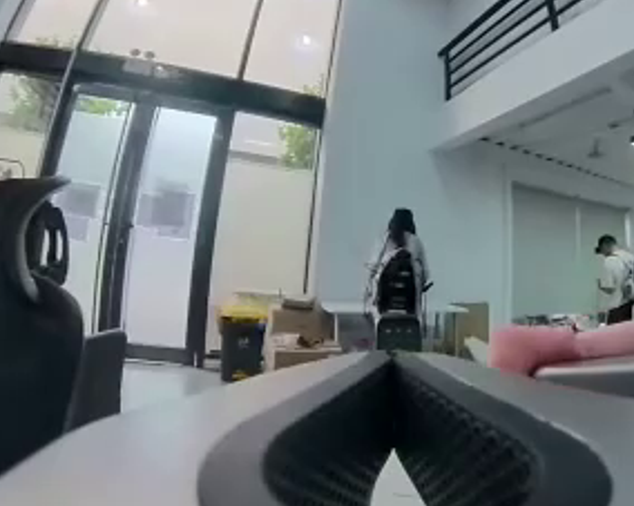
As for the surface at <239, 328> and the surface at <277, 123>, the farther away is the surface at <277, 123>.
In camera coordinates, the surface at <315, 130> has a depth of 3.46 meters.
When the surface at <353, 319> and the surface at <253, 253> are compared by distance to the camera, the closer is the surface at <353, 319>.
